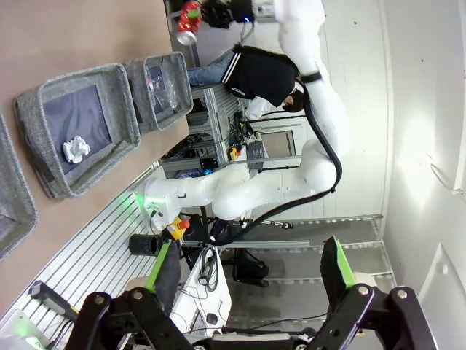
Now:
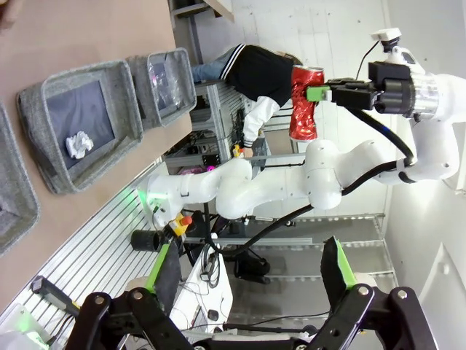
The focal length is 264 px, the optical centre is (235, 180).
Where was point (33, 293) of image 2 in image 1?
[31, 298]
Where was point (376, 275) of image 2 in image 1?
[374, 276]
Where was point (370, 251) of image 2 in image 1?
[368, 252]
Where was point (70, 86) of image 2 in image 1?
[67, 90]
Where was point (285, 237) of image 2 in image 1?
[283, 239]
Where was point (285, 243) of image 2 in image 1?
[283, 245]
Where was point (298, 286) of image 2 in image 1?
[297, 289]
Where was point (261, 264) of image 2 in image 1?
[260, 267]
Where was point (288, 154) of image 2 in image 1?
[286, 157]
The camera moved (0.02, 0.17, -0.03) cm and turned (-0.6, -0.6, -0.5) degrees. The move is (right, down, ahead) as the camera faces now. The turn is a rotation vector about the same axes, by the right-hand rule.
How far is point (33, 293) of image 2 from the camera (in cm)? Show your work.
In image 1: (31, 298)
Lens distortion: too large to triangulate
Depth ≈ 46.0 cm
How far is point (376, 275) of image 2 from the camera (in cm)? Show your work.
In image 1: (374, 276)
Lens distortion: too large to triangulate
Depth ≈ 296.1 cm
